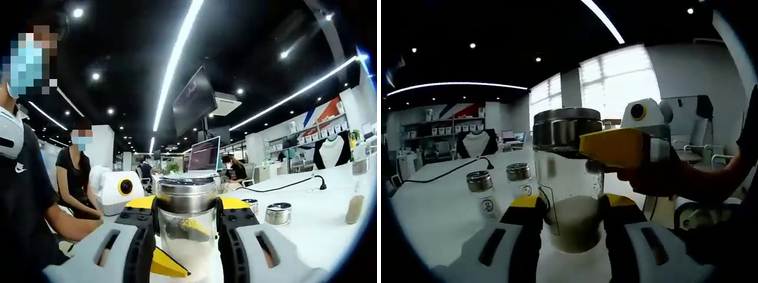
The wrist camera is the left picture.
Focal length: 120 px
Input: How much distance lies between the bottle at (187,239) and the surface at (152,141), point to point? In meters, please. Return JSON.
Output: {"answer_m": 6.087}
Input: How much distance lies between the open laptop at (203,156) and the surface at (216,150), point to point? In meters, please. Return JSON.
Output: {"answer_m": 0.132}
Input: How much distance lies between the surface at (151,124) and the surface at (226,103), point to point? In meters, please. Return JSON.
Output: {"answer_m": 3.093}
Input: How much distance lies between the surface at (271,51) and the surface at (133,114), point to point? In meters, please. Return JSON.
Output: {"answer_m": 4.580}
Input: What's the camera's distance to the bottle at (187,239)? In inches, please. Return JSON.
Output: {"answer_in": 3.1}
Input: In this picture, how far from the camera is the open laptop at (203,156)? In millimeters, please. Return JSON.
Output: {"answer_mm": 883}
